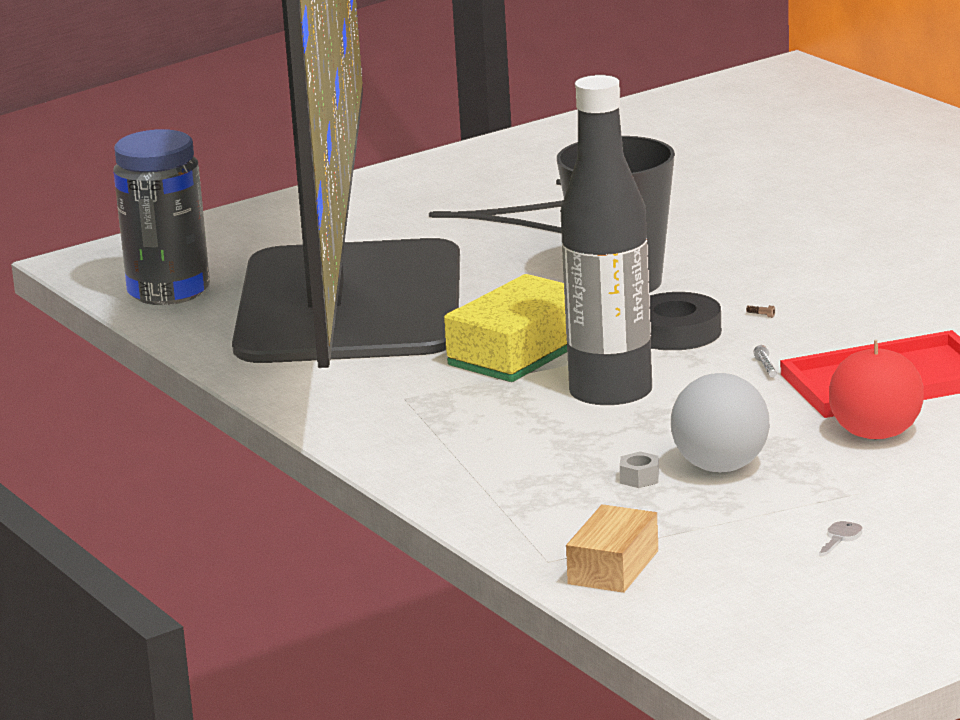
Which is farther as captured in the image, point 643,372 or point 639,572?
point 643,372

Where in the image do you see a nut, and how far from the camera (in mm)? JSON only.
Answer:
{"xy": [639, 469], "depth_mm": 2055}

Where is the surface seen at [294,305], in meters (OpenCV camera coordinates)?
(-0.143, -0.042, 2.369)

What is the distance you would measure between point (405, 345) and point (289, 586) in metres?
1.210

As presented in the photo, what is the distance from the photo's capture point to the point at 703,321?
2.268m

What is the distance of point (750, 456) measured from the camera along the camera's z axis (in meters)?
2.054

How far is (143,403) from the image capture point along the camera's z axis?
12.952 feet

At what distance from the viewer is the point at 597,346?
2.169m

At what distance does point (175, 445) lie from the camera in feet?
12.544

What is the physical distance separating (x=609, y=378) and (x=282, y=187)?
2.530 metres

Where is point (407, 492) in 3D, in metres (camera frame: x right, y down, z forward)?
(-0.049, 0.089, 2.076)

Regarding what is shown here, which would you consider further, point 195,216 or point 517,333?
point 195,216

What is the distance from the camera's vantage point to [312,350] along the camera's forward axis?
2.288m

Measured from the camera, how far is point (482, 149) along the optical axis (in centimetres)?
270.3

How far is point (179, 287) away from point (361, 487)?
1.238 feet

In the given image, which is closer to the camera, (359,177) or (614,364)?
(614,364)

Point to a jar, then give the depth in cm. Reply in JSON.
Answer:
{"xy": [161, 217], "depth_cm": 237.6}

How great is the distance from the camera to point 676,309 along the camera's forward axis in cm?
231.0

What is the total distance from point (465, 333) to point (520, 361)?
4.6 cm
